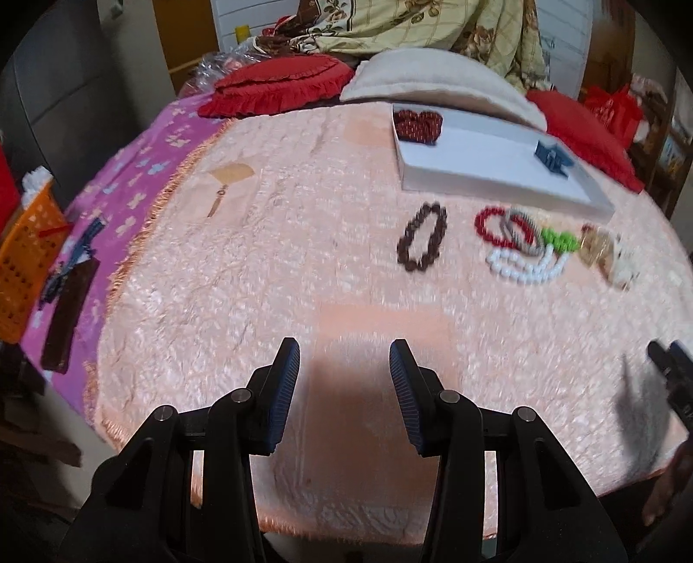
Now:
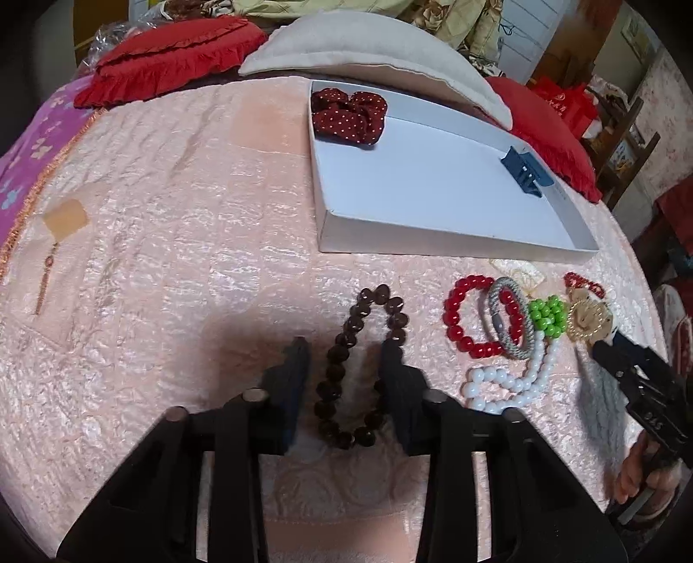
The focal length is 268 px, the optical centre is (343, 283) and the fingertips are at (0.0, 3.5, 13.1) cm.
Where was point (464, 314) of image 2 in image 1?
[489, 224]
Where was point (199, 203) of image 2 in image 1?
[334, 166]
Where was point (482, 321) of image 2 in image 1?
[501, 229]
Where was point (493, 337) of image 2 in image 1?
[509, 237]
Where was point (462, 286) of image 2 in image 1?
[488, 211]
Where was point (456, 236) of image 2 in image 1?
[487, 182]
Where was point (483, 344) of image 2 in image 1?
[501, 240]
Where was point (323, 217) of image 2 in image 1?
[403, 168]
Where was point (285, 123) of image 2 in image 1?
[378, 131]
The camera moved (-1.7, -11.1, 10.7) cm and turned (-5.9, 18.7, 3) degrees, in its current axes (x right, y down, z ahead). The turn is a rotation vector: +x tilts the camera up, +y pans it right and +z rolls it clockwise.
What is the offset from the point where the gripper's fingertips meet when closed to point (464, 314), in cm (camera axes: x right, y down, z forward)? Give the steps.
Match in image 1: (489, 224)
Lens distortion: too large to triangulate
Estimated depth ~ 15.7 cm
Right of the camera ~ 7.7 cm
Down from the camera ~ 1.9 cm
From the fingertips = (right, down, depth) - fingertips = (7.7, 1.9, 15.7) - (0.0, 3.5, 13.1) = (7.7, -1.6, 2.6) cm
If I closed now, would that point be between the fingertips? no
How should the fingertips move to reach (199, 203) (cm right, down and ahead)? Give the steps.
Match in image 1: (334, 166)
Lens distortion: noticeable, but triangulation still works here
With the camera's turn undone = (334, 166) rotated by (5.9, -18.7, -3) degrees = (231, 124)
Disparity in y = 124 - 203 = -79 px
Pixels from centre = 124 - 283 = -159 px
Depth = (focal length * move down - pixels from centre * move ahead) / disparity = (268 * (-11.1) - (-159) * 10.7) / (-79) = (-2974.8 - (-1701.3)) / (-79) = -1273.5 / (-79) = 16.1 cm
Right of the camera ~ -10.0 cm
Down from the camera ~ -5.6 cm
From the fingertips = (right, down, depth) - fingertips = (-10.0, -5.6, 16.1) - (0.0, 3.5, 13.1) = (-10.0, -9.1, 3.0) cm
If I closed now, would that point be between the fingertips? no
